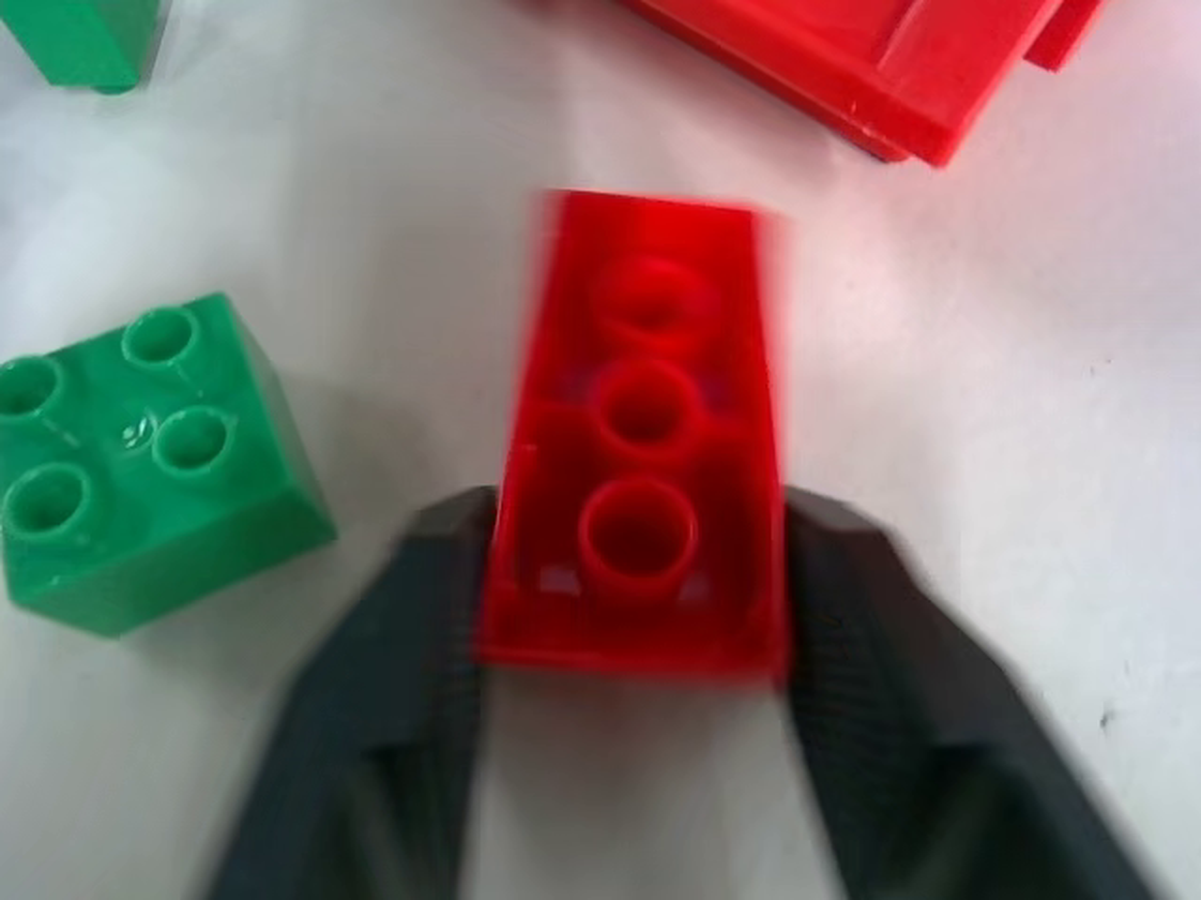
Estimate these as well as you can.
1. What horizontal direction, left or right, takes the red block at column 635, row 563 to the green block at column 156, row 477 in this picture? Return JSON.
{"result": "left"}
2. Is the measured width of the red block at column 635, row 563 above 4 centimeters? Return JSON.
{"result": false}
